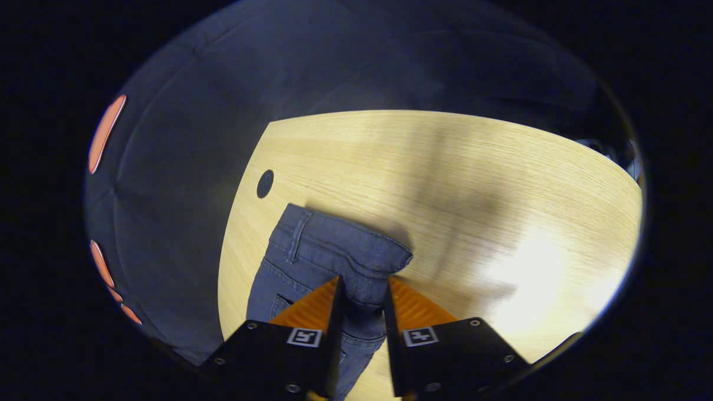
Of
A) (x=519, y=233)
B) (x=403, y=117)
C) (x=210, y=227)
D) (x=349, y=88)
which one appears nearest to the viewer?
(x=519, y=233)

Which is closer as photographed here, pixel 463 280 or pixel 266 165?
pixel 463 280

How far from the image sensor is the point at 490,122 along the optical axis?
121 mm

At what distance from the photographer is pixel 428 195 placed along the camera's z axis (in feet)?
0.464

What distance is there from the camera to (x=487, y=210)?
0.110 m

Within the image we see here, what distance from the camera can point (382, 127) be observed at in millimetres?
189

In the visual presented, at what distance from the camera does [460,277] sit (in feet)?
0.359

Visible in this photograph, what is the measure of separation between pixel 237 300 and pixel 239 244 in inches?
6.06

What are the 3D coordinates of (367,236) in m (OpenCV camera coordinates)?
(0.009, 0.034, 0.151)

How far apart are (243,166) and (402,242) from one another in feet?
1.412

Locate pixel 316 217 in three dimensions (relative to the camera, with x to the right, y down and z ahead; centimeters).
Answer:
(-4.0, 1.9, 18.4)

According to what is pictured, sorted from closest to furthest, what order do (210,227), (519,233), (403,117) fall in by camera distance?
(519,233) < (403,117) < (210,227)

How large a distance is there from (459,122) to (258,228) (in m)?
0.329

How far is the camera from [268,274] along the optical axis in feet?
0.591

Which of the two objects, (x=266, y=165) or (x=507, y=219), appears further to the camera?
(x=266, y=165)

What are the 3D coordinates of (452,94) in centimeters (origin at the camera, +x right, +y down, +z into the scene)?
(31.0, -39.6, 46.5)

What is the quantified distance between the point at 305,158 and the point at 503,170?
0.238m

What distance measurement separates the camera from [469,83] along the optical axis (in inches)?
16.86

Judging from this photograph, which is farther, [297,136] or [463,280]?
[297,136]

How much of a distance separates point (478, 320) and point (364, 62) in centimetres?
58.1

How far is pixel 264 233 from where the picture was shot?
270 millimetres

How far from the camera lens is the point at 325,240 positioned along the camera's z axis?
169 millimetres

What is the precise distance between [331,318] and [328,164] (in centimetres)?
18.6
